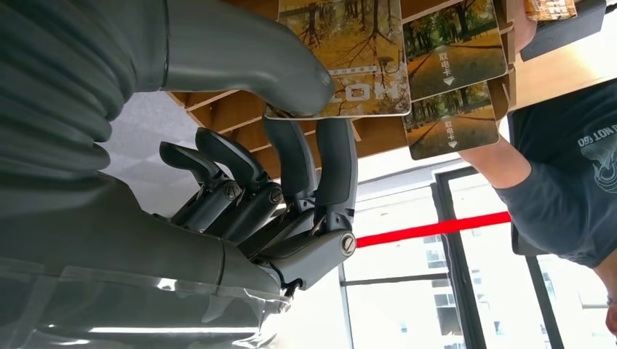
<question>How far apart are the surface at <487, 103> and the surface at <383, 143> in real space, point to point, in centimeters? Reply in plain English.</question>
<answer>The 3D distance between the surface at <487, 103> and the surface at <383, 143> comes to 5.0 centimeters.</answer>
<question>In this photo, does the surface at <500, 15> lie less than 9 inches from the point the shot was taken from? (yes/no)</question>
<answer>yes</answer>
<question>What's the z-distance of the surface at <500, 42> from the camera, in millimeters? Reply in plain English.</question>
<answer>The z-distance from the camera to the surface at <500, 42> is 105 millimeters.</answer>
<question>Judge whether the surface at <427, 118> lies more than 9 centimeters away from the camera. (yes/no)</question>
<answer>yes</answer>
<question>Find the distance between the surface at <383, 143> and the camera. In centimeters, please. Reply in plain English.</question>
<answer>The surface at <383, 143> lies at roughly 16.2 centimeters from the camera.</answer>
